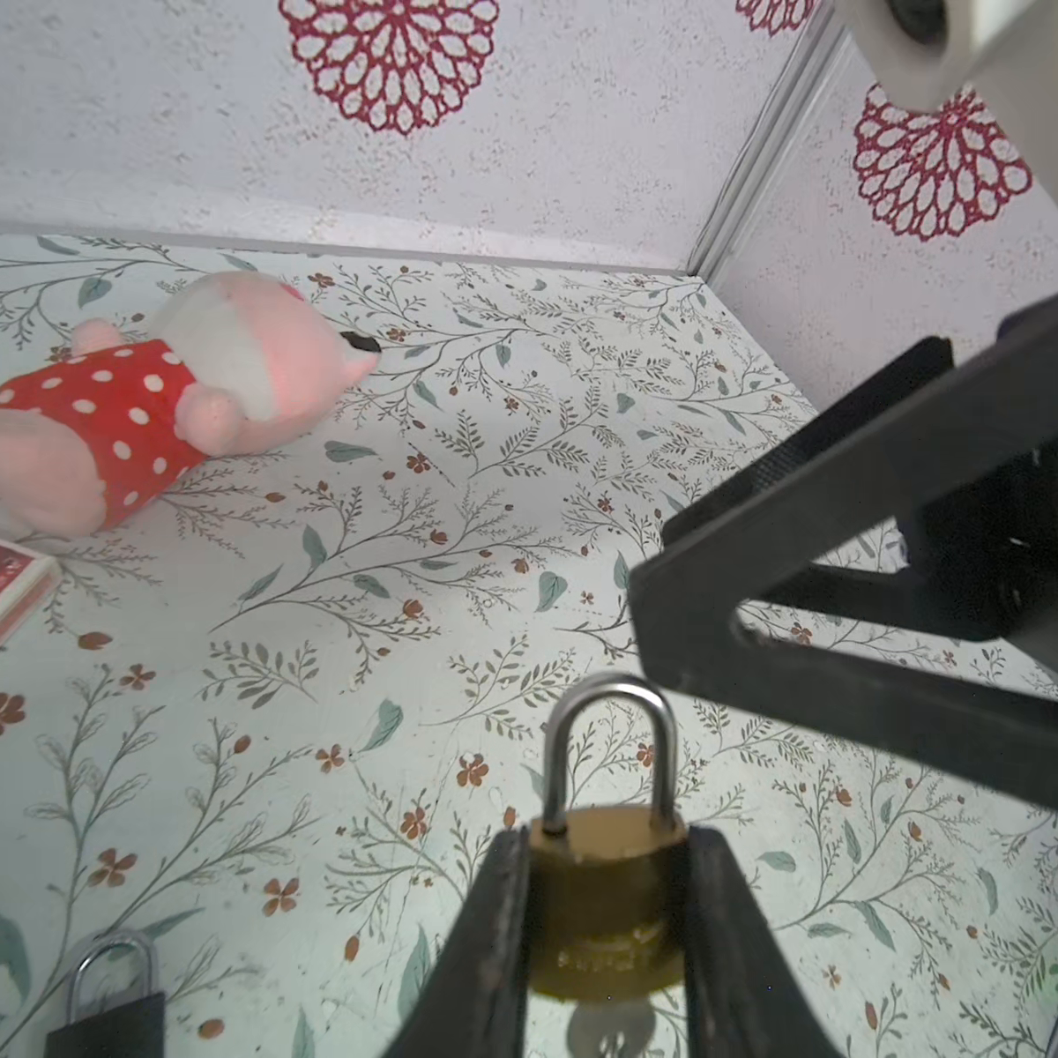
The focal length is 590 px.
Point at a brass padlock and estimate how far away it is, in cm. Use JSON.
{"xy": [607, 868], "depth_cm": 7.9}
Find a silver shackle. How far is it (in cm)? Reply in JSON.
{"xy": [619, 685], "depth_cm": 9.3}
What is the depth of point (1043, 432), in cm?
6.3
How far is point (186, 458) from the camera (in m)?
0.310
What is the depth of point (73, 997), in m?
0.206
